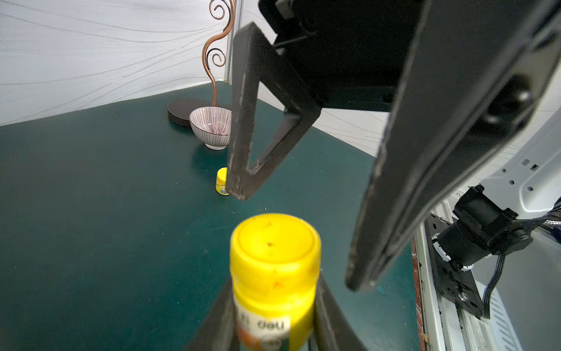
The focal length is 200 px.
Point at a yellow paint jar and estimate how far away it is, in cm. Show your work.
Location: (275, 244)
Edge pixels: (233, 282), (316, 282)
Span in the image = 316 − 233 = 83 px
True span ≈ 2.9 cm
Depth = focal length × true span / span in the image = 200 × 2.9 / 83 = 7.0 cm
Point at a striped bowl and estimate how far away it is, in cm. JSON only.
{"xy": [211, 120], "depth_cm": 45.1}
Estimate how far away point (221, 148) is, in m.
0.43
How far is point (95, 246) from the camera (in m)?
0.24
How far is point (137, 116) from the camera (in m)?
0.45
